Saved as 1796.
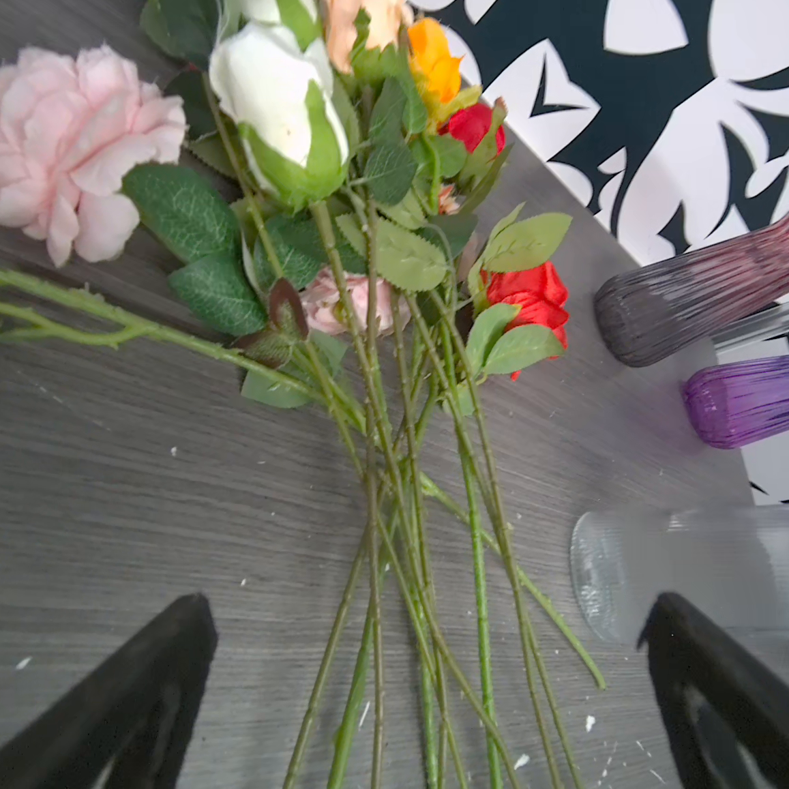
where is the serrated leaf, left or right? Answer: right
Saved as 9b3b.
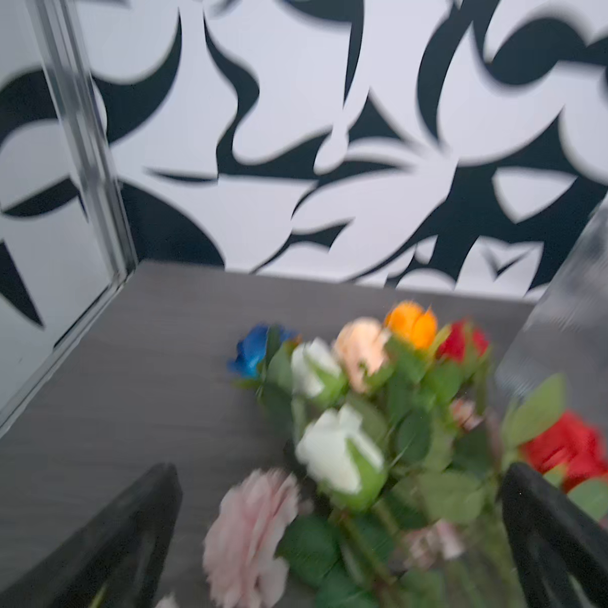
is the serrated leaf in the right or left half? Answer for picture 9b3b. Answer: right
